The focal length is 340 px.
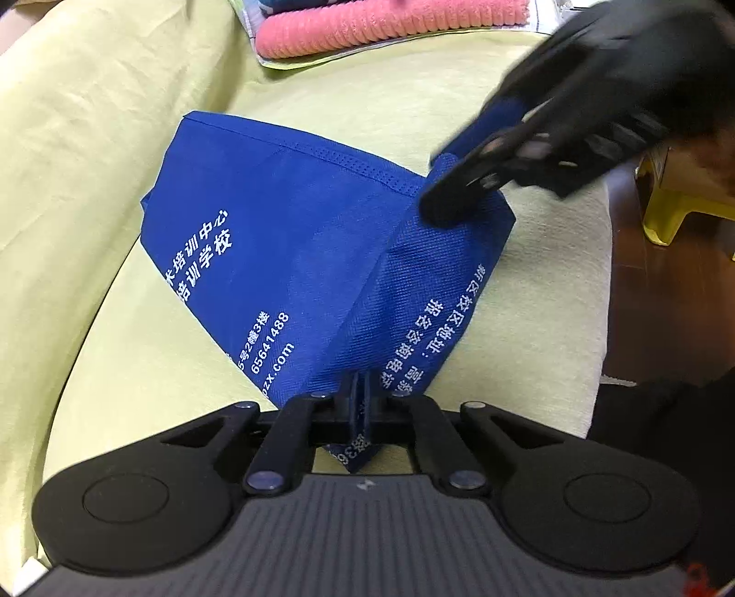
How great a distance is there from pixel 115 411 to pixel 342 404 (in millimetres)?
301

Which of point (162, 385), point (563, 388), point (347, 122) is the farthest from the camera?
point (347, 122)

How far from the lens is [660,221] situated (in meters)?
0.522

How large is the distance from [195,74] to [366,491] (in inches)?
24.09

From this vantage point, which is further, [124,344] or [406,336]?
[124,344]

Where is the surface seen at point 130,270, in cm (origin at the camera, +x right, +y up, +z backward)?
(-31.3, 6.0, -37.1)

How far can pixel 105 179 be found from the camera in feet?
1.068

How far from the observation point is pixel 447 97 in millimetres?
291

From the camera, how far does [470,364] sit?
0.563ft

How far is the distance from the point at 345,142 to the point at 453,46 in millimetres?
259

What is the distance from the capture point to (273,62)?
0.506 m

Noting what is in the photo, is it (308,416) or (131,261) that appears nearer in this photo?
(308,416)

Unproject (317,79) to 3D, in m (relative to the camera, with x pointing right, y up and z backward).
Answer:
(-0.085, 0.370, -0.449)

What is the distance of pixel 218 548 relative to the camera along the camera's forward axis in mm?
41

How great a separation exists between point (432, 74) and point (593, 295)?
1.056 ft

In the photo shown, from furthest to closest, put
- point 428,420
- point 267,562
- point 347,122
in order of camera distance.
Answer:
point 347,122 > point 428,420 > point 267,562

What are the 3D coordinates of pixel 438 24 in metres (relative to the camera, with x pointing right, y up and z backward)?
(0.100, 0.442, -0.381)

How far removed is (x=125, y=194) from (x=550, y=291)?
488 millimetres

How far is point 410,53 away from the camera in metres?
0.396

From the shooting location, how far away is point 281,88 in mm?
489

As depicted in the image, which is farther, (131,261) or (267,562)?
(131,261)

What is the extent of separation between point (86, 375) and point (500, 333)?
45.3 centimetres

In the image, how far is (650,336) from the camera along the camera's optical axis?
20.46 inches
